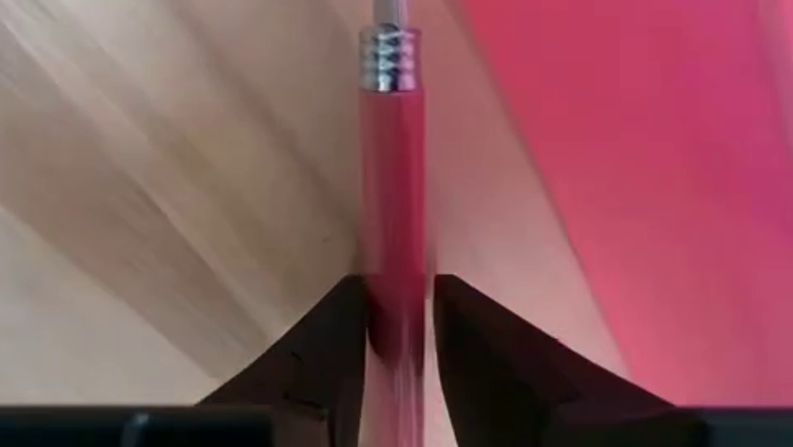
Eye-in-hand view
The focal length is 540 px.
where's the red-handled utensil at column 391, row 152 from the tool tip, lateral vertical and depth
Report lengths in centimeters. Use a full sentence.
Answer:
Along the gripper's own axes, the red-handled utensil at column 391, row 152 is offset from the fingertips by 0.4 centimeters to the left, 3.1 centimeters up and 0.5 centimeters back.
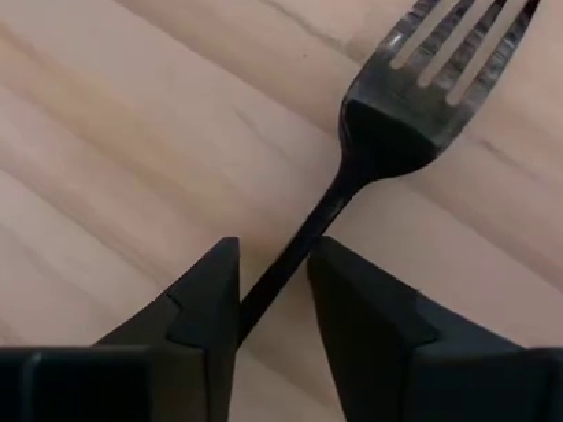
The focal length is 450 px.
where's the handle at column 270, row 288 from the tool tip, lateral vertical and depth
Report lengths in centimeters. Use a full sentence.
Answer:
Along the gripper's own axes, the handle at column 270, row 288 is offset from the fingertips by 0.3 centimeters to the left, 0.5 centimeters down and 0.8 centimeters back.
